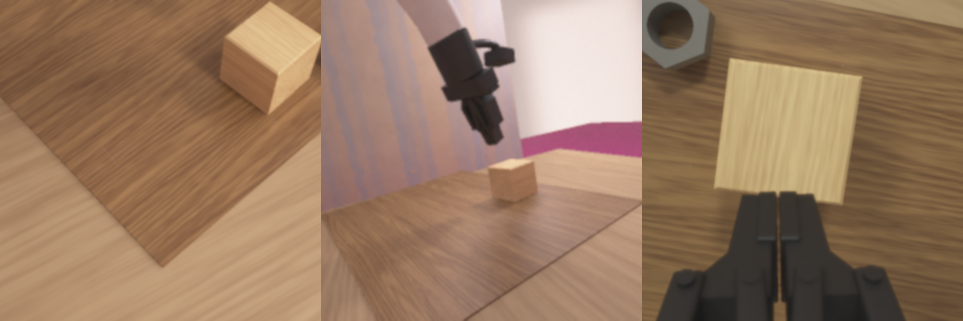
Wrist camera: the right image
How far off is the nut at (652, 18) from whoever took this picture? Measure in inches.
7.7 inches
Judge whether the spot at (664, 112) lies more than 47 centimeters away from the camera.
No
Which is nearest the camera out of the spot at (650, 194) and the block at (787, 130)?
The block at (787, 130)
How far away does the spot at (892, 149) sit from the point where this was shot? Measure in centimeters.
23.3 centimeters
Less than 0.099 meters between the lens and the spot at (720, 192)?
No
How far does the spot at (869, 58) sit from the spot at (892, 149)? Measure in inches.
2.2 inches
